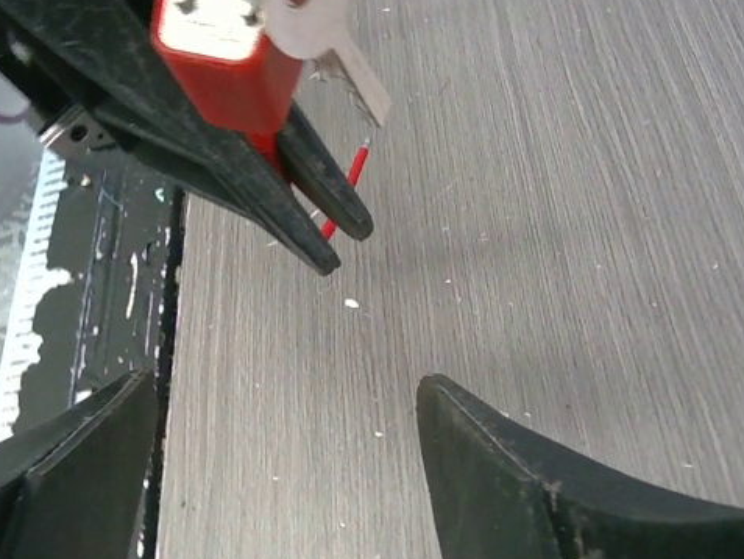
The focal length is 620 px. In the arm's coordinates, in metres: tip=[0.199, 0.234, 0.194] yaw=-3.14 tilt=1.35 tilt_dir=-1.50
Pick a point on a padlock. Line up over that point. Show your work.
Padlock: at (237, 78)
Going straight down, the gripper lands at: (395, 506)
Offset right in the image ≈ 0.015 m (measured in the arm's xy plane; from this camera angle, the point appears left of the landing spot)
Offset up in the image ≈ 0.023 m
Image right, in the arm's axes = (cos(yaw), sin(yaw)) = (cos(-3.14), sin(-3.14)) = (-1.000, -0.002)
Image up, in the arm's axes = (-sin(yaw), cos(yaw)) = (0.002, -1.000)
Move = offset right × image right + offset up × image up = 0.015 × (-1.000, -0.002) + 0.023 × (0.002, -1.000) = (-0.015, -0.023) m
Target = tip + move = (0.199, 0.234) + (-0.015, -0.023) = (0.184, 0.211) m
Length of the move = √((-0.015)² + (-0.023)²) = 0.027 m
Lined up to begin with (within 0.02 m)? 0.027 ≥ 0.02, so no
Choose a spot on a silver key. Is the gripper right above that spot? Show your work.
Silver key: at (308, 30)
Going straight down, the gripper lands at: (395, 506)
Offset right in the image ≈ 0.027 m (measured in the arm's xy plane; from this camera angle, the point appears left of the landing spot)
Offset up in the image ≈ 0.027 m
Image right, in the arm's axes = (cos(yaw), sin(yaw)) = (cos(-3.14), sin(-3.14)) = (-1.000, -0.002)
Image up, in the arm's axes = (-sin(yaw), cos(yaw)) = (0.002, -1.000)
Move = offset right × image right + offset up × image up = 0.027 × (-1.000, -0.002) + 0.027 × (0.002, -1.000) = (-0.027, -0.027) m
Target = tip + move = (0.199, 0.234) + (-0.027, -0.027) = (0.172, 0.207) m
Length of the move = √((-0.027)² + (-0.027)²) = 0.038 m
Lined up (within 0.02 m)? 0.038 ≥ 0.02, so no
